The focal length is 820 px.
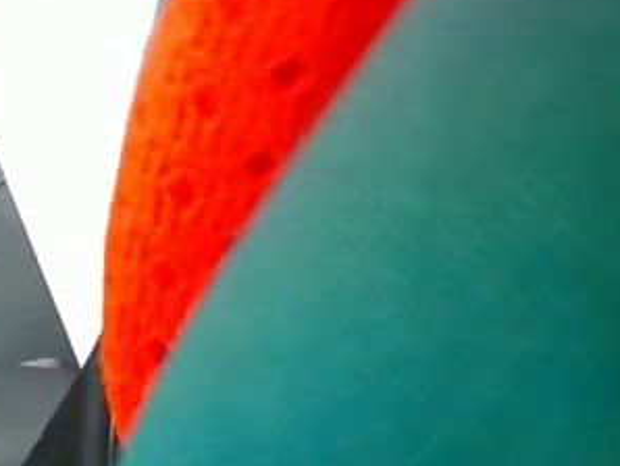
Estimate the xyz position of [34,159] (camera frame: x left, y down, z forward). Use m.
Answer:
(0.116, -0.032, 0.338)

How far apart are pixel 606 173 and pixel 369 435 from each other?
1.9 centimetres

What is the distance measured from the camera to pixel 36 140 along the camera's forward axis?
34.4 centimetres

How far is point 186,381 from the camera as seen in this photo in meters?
0.051

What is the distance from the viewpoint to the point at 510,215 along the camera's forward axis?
4.7 cm

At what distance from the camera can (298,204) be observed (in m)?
0.050

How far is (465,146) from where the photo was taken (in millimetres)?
47

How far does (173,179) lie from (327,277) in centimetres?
1.6

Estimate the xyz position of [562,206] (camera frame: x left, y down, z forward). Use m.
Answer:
(-0.013, -0.001, 0.047)

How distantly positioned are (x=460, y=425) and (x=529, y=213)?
0.040ft

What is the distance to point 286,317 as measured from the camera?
0.160 ft

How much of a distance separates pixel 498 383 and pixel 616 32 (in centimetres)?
2.0

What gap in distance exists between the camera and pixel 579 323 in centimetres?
4.7

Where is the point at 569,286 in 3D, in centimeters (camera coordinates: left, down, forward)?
(-1.4, 0.3, 4.7)

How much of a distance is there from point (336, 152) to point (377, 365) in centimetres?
1.2

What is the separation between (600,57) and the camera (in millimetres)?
47

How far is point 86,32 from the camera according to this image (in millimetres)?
375
